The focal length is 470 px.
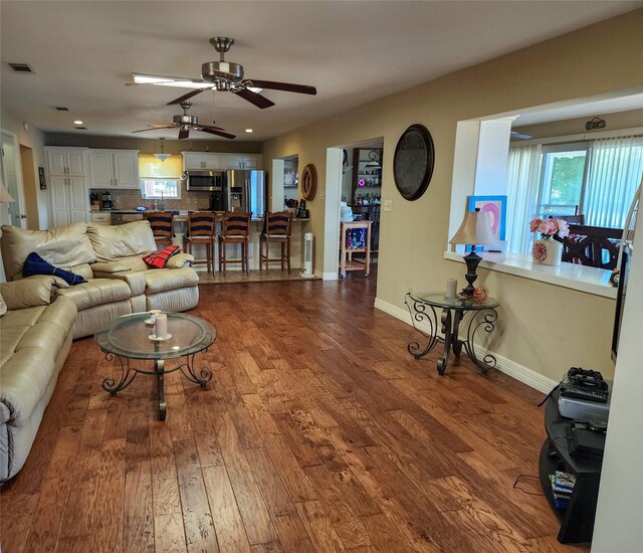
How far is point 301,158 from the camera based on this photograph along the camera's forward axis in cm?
788

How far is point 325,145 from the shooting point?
6.85 metres

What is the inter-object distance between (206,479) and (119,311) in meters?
2.64

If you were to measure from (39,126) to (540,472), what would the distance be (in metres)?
9.18

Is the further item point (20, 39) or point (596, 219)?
point (596, 219)

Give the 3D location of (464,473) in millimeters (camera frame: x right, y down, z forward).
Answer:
(702, 963, 2307)

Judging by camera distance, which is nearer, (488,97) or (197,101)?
(488,97)

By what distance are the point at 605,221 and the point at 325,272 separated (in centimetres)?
379

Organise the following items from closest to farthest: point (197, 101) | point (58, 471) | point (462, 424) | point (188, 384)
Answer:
point (58, 471)
point (462, 424)
point (188, 384)
point (197, 101)

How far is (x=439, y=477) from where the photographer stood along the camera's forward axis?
2271mm

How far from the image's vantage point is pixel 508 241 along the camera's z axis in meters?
7.21

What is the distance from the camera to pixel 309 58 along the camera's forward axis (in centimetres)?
366

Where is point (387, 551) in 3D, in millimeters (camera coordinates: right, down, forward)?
(252, 1051, 1799)

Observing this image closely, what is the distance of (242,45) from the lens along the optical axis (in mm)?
3361

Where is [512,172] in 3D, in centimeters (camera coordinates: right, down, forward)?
(292, -158, 717)

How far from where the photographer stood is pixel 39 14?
2820 millimetres

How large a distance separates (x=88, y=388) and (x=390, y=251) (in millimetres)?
3307

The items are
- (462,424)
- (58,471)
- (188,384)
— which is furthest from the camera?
(188,384)

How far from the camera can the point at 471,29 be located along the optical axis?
9.60ft

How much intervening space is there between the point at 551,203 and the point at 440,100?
3.33m

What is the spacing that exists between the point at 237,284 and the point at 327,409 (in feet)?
13.1

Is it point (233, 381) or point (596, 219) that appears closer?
point (233, 381)

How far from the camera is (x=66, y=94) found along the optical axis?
17.4ft
